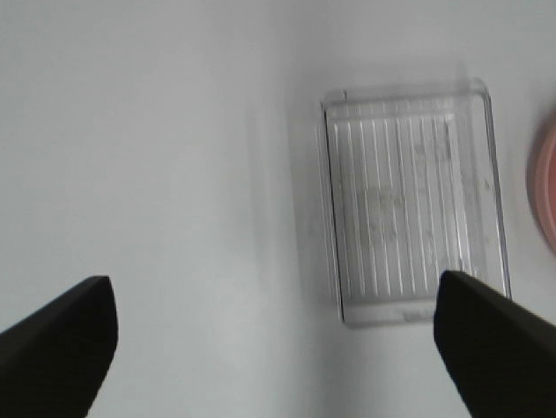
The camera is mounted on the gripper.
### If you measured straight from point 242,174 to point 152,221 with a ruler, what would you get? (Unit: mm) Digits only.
91

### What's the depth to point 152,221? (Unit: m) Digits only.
0.39

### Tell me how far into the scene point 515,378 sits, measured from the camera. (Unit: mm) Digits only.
89

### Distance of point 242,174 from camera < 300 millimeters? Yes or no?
No

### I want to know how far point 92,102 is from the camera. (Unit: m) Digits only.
0.39

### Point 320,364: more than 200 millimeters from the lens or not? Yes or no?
Yes

